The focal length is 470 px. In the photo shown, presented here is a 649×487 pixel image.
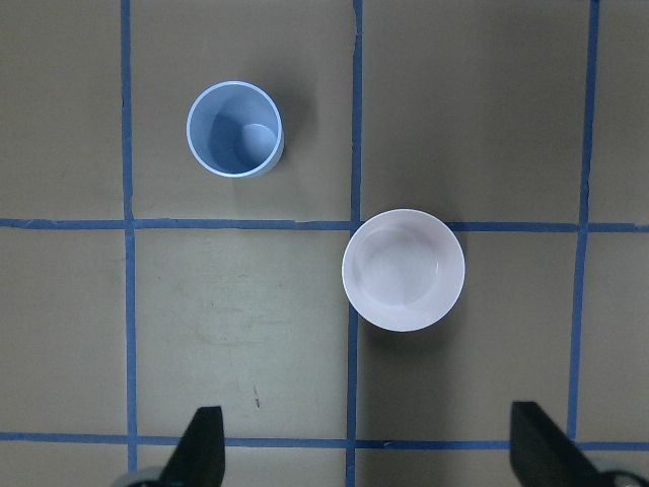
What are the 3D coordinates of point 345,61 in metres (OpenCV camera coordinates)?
(0.019, -0.191, 0.487)

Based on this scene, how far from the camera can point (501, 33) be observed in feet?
1.59

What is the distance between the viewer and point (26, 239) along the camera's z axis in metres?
0.50

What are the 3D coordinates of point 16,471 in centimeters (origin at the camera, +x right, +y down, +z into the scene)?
(-34.8, 25.3, 52.3)

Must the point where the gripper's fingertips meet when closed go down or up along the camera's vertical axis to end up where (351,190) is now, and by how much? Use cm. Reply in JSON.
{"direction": "up", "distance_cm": 11.6}

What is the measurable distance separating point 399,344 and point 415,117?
242 mm

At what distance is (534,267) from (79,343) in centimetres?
49.9

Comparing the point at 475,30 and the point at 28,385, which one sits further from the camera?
the point at 28,385

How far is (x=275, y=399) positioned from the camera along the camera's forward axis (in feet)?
1.69

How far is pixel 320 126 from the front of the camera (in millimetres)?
493

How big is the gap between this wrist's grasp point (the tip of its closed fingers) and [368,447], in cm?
39.6

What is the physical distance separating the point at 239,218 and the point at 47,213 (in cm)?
20.6

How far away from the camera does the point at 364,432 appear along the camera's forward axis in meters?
0.52

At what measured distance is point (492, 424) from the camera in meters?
0.52

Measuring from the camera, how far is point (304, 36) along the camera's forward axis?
1.594 feet

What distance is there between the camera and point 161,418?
1.699 feet

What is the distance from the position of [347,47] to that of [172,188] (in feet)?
0.77

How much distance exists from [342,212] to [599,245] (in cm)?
27.6

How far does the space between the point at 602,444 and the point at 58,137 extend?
2.216 ft

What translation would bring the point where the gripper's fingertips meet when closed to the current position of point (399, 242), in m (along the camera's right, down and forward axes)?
(0.064, -0.060, 0.338)

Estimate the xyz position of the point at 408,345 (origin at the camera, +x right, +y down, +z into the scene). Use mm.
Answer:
(88, 108, 509)

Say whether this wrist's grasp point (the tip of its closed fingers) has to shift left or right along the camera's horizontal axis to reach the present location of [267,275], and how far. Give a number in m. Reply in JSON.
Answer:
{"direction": "left", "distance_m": 0.077}

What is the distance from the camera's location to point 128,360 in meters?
0.51
